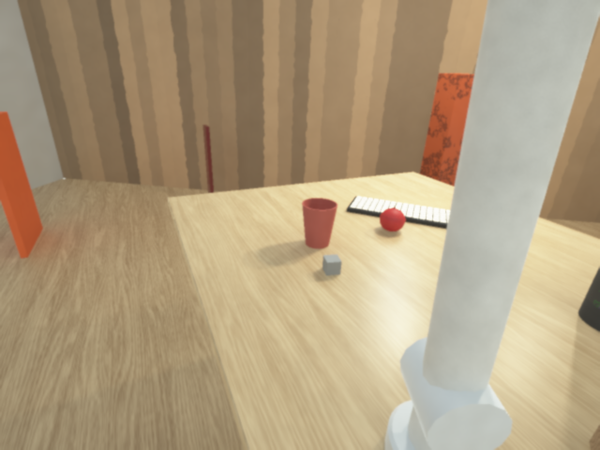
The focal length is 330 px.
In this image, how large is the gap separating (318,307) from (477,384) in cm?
34.3

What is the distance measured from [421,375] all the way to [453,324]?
84 mm

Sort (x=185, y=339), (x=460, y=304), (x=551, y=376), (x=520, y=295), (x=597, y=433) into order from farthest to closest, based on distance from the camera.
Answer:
1. (x=185, y=339)
2. (x=520, y=295)
3. (x=551, y=376)
4. (x=597, y=433)
5. (x=460, y=304)

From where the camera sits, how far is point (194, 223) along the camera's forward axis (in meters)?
0.924

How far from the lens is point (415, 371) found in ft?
1.089

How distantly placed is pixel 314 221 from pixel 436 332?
505mm

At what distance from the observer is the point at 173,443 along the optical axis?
1.243 metres

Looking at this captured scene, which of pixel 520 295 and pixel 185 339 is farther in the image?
pixel 185 339

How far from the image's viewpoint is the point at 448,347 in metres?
0.282

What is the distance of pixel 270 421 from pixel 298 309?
0.709ft

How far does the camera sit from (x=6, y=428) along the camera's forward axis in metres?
1.270

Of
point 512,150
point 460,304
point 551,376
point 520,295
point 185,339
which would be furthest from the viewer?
point 185,339

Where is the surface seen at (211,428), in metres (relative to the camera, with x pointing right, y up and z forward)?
(-0.347, -0.799, 1.300)

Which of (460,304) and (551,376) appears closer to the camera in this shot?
(460,304)

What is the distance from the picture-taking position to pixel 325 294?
64.5cm

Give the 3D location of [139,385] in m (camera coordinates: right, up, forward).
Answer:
(-0.710, -0.710, 1.465)

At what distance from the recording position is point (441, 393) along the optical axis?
297mm

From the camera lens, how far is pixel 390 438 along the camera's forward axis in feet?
1.179

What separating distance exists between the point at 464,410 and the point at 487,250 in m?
0.146

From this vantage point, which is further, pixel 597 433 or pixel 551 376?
pixel 551 376

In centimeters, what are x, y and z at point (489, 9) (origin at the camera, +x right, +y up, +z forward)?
(11.4, 13.0, 20.0)

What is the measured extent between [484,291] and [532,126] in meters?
0.119

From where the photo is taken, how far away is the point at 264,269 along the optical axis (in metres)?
0.721
